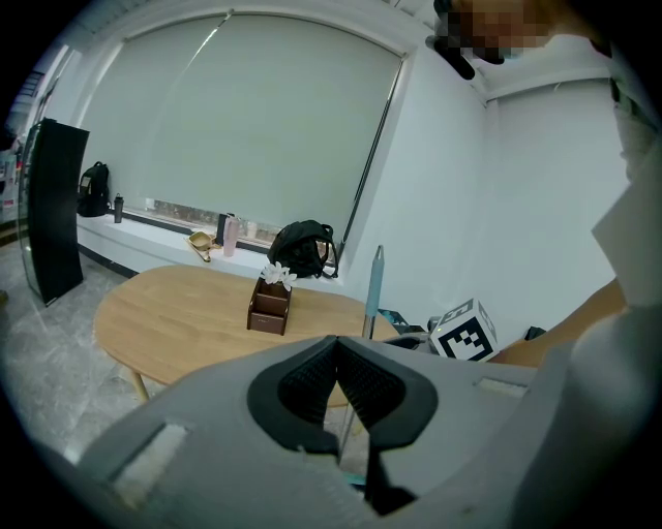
Point column 375, row 350 is how far from the camera, in inches? Answer: Roughly 3.3 inches.
What's the depth to point column 271, row 278, in inches? Answer: Roughly 17.0 inches.
Estimate, in the real 3D scene, the distance from point column 341, row 344 to point column 375, row 350. Answer in inches. Answer: Roughly 0.9 inches.
Point column 330, row 199 and point column 291, row 273: which of them is farther from the lens? Answer: Point column 330, row 199.
Quick sanity check: point column 399, row 164 more than 50 inches out from the camera? (yes/no) Answer: No.
